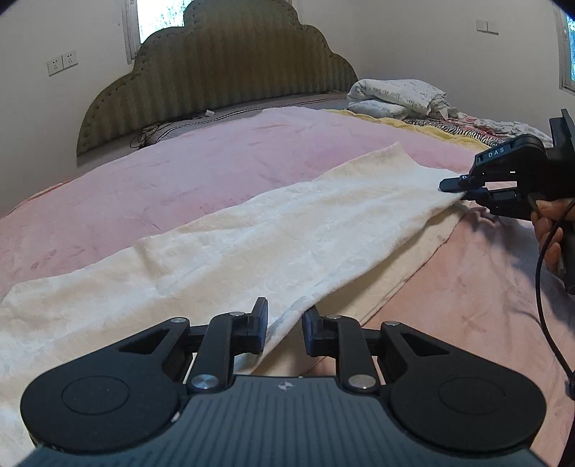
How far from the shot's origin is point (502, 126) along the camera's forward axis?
2.245ft

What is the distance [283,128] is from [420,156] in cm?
35.8

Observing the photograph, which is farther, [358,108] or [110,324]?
[358,108]

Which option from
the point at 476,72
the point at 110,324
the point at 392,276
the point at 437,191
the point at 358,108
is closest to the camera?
the point at 110,324

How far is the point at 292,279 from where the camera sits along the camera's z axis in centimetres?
19.6

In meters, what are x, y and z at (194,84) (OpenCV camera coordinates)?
(-0.527, -0.910, 1.272)

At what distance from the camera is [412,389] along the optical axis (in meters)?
0.055

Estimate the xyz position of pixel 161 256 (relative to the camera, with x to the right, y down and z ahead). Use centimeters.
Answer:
(-12.0, 1.2, 23.8)

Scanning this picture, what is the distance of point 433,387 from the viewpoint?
0.055 meters

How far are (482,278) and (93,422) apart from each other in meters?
0.278

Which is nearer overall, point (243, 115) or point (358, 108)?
point (358, 108)

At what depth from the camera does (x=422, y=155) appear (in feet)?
1.480

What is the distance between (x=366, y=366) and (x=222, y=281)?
146 millimetres

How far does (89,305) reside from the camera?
0.634 feet

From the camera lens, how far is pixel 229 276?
0.200m

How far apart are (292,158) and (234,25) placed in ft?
4.785

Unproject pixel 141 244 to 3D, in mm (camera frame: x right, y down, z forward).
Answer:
(-150, 1, 249)

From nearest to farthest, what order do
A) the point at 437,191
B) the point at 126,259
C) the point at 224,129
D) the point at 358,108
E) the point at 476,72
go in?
1. the point at 126,259
2. the point at 437,191
3. the point at 224,129
4. the point at 358,108
5. the point at 476,72

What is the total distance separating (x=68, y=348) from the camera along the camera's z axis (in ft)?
0.468

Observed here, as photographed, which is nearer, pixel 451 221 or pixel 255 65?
pixel 451 221

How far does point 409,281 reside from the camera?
0.210 m

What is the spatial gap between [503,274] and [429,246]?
8.7 centimetres

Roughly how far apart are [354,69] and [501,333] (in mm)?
2392
